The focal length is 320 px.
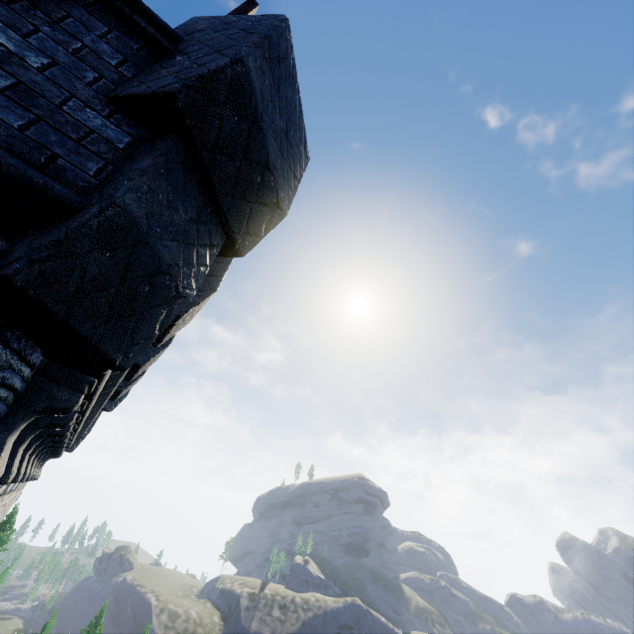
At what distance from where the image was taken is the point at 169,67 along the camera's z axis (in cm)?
223

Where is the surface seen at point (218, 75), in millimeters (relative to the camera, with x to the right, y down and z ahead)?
(-656, -1605, 2109)

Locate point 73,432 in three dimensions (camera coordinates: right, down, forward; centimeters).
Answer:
(-414, 196, 539)

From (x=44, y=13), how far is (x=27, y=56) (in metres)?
0.45

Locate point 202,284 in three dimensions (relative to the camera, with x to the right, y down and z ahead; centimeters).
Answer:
(-161, -45, 447)

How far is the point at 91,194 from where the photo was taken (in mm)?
1750

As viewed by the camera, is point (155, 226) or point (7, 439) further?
point (7, 439)

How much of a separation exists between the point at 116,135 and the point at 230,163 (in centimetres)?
75

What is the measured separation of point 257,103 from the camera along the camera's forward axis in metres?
2.45

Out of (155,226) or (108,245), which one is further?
(155,226)

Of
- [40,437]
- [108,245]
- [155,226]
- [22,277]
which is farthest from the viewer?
[40,437]

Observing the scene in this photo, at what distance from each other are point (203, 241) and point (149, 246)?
56cm

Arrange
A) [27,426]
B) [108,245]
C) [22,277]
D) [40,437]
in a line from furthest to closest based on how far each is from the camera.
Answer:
1. [40,437]
2. [27,426]
3. [108,245]
4. [22,277]

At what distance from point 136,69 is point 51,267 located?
5.66ft

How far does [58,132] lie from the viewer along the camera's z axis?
1.79 m

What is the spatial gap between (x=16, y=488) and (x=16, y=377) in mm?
6609

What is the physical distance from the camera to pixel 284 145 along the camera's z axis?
3.06 m

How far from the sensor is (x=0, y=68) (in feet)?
5.66

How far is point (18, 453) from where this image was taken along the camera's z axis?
111 inches

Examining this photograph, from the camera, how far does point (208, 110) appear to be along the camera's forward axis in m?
2.14

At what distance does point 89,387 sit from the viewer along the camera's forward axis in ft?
8.29

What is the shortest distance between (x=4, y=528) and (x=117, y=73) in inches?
2418

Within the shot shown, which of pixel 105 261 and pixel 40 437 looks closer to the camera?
pixel 105 261
